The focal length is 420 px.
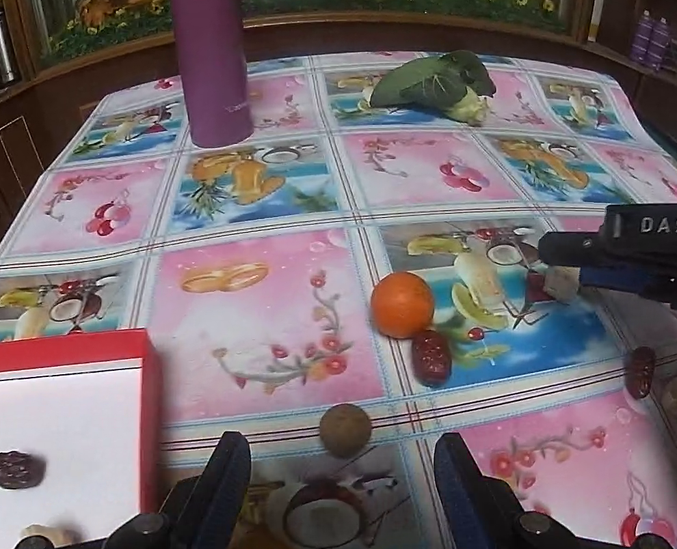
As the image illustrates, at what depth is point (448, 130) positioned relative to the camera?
0.413 metres

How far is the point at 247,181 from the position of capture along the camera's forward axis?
1.097ft

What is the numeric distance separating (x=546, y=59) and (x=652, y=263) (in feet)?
4.547

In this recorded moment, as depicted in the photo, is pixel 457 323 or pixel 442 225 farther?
pixel 442 225

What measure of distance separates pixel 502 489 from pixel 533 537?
18 mm

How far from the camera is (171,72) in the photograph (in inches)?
43.01

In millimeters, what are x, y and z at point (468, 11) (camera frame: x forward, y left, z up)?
(1127, -408, 864)

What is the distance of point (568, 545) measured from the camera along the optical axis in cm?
5.9

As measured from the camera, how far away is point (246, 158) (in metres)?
0.366

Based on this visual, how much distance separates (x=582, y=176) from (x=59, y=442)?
463 millimetres

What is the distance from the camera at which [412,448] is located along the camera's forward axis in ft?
0.571

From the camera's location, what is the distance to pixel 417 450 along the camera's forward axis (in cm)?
17.3

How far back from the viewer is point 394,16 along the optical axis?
3.545 ft

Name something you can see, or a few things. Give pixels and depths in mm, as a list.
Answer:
- red date [429,356]: 193 mm
- tablecloth [271,307]: 236 mm
- round brown fruit [344,430]: 162 mm
- red tray [4,352]: 173 mm

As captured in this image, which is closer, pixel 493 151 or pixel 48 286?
pixel 48 286

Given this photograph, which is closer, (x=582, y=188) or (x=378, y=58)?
(x=582, y=188)

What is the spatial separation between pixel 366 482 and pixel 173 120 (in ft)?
1.443

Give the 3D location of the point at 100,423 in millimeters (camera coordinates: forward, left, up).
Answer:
(173, 118, -69)
